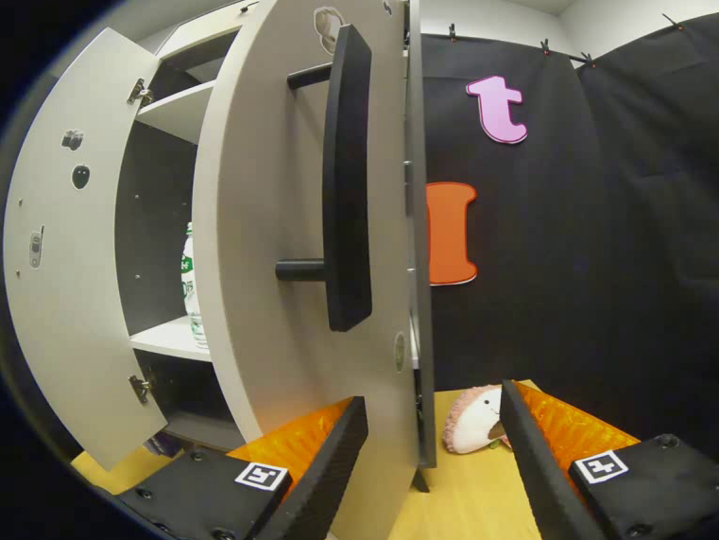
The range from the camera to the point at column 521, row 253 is 29.7 inches.
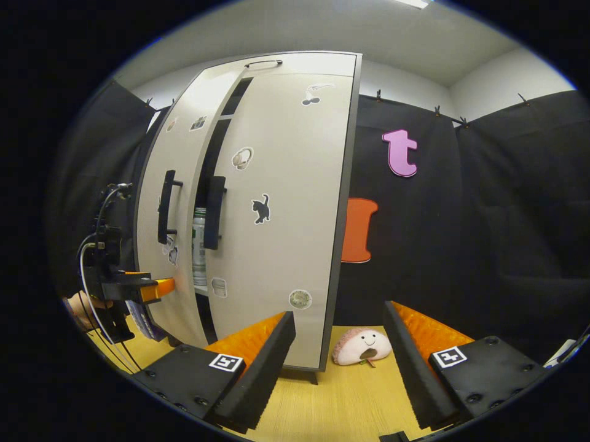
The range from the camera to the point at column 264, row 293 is 11.8 inches.
